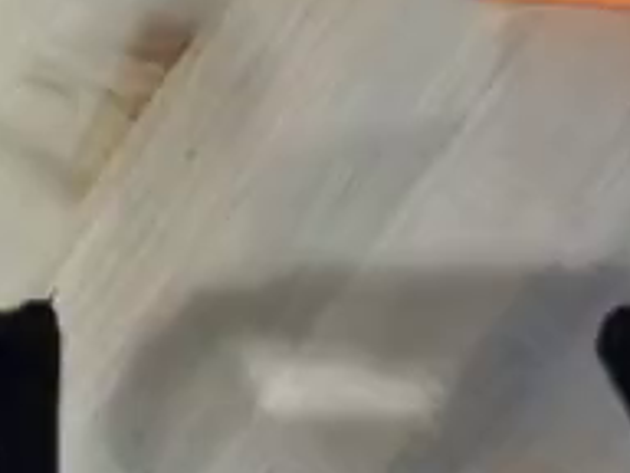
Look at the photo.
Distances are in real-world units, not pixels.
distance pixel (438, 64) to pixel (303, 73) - 1.7 inches
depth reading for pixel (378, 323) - 16.0 inches
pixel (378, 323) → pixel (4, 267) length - 5.2 inches
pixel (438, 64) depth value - 16.2 inches
